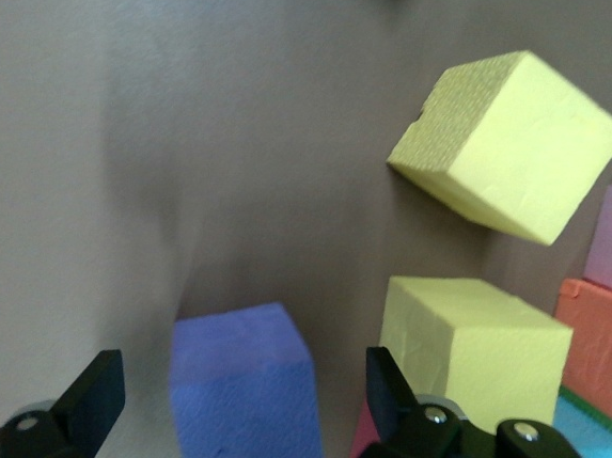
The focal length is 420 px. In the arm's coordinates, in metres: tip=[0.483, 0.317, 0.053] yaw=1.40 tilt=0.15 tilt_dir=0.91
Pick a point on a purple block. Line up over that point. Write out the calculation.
Purple block: at (242, 377)
Spot straight below the gripper: (237, 298)
Error right in the image ≈ -0.002 m
Error up in the image ≈ -0.008 m
Image right, in the arm's axes = (cos(yaw), sin(yaw)) = (cos(1.40), sin(1.40)) = (0.170, 0.985)
Image up, in the arm's axes = (-sin(yaw), cos(yaw)) = (-0.985, 0.170)
Move = error right × image right + error up × image up = -0.002 × (0.170, 0.985) + (-0.008) × (-0.985, 0.170) = (0.008, -0.003) m
Target = tip + move = (0.483, 0.317) + (0.008, -0.003) = (0.491, 0.314) m
Distance to move = √(0.008² + (-0.003)²) = 0.009 m
Lined up before moving (within 0.02 m)? 0.009 < 0.02, so yes
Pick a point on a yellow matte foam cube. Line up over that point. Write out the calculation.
Yellow matte foam cube: at (508, 143)
Spot straight below the gripper: (237, 298)
Error right in the image ≈ 0.111 m
Error up in the image ≈ 0.080 m
Image right, in the arm's axes = (cos(yaw), sin(yaw)) = (cos(1.40), sin(1.40)) = (0.170, 0.985)
Image up, in the arm's axes = (-sin(yaw), cos(yaw)) = (-0.985, 0.170)
Move = error right × image right + error up × image up = 0.111 × (0.170, 0.985) + 0.080 × (-0.985, 0.170) = (-0.060, 0.123) m
Target = tip + move = (0.483, 0.317) + (-0.060, 0.123) = (0.423, 0.440) m
Distance to move = √((-0.060)² + 0.123²) = 0.137 m
Lined up before moving (within 0.02 m)? 0.137 ≥ 0.02, so no
